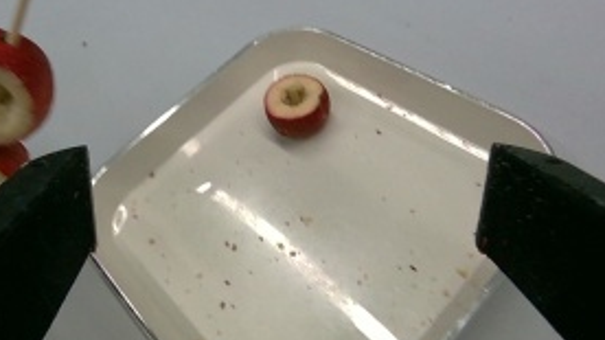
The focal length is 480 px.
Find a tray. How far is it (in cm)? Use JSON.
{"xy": [299, 273], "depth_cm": 18.1}
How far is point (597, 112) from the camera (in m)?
0.193
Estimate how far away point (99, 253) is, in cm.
20.0
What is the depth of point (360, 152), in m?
0.207
